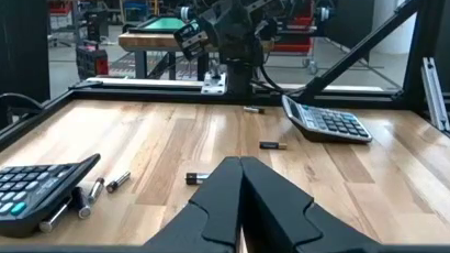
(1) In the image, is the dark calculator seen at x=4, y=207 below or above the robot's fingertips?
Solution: below
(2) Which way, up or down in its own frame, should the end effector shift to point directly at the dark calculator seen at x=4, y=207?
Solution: down
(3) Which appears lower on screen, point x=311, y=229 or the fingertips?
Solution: point x=311, y=229
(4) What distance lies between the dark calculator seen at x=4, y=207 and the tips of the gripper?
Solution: 348 mm
